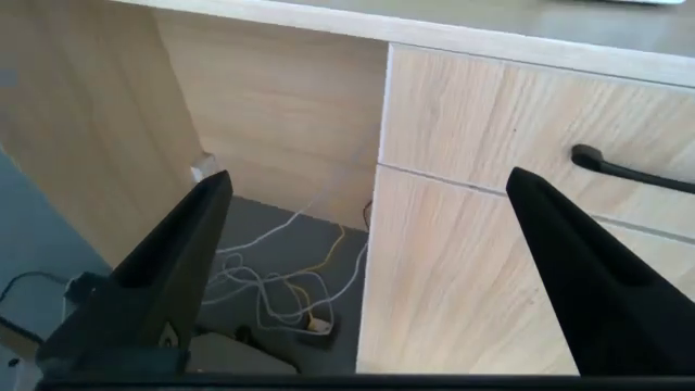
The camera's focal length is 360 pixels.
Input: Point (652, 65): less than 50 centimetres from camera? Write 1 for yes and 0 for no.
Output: 1
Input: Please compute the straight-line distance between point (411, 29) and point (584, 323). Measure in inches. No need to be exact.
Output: 9 inches
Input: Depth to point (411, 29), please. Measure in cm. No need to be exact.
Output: 26 centimetres
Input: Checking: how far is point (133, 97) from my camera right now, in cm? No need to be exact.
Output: 95 centimetres
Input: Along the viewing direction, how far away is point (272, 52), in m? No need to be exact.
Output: 0.88 metres
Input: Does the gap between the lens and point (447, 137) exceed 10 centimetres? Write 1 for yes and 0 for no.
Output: 1
